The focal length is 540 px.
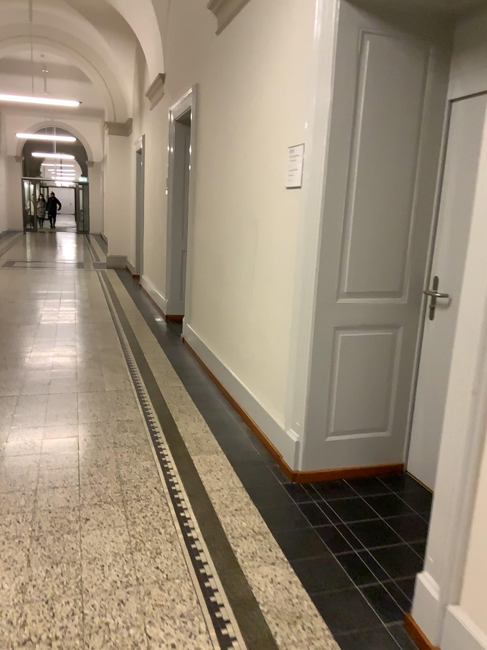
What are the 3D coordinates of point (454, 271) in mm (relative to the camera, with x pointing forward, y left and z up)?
(2670, -1050, 229)

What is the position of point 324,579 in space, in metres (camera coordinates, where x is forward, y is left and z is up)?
(2.08, -0.32, -1.01)

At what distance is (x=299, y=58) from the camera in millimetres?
2811

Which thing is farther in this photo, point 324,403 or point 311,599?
point 324,403

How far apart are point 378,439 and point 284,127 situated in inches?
71.5

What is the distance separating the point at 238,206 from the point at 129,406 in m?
1.63

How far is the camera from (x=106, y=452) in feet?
10.0

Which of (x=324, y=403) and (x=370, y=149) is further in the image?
(x=324, y=403)

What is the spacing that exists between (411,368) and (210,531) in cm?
135

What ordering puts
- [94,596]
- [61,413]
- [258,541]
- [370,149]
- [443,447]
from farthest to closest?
[61,413] → [370,149] → [258,541] → [94,596] → [443,447]

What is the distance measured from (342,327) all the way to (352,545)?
1.02m

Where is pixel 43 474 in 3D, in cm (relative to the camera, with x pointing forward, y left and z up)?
(278, 103, -81)

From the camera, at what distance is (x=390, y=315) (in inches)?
110

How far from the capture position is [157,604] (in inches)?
75.4

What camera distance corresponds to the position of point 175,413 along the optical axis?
365 cm

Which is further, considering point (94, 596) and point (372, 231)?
point (372, 231)

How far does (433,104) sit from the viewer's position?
2.62m

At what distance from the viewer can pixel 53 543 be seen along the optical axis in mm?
2225

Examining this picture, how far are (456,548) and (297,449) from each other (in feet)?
4.15

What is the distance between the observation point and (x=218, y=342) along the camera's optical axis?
4.50 meters

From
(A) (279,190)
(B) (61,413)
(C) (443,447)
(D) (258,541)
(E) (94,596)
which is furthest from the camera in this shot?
(B) (61,413)

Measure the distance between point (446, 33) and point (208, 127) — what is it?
2595 millimetres

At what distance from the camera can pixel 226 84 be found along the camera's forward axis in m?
4.25
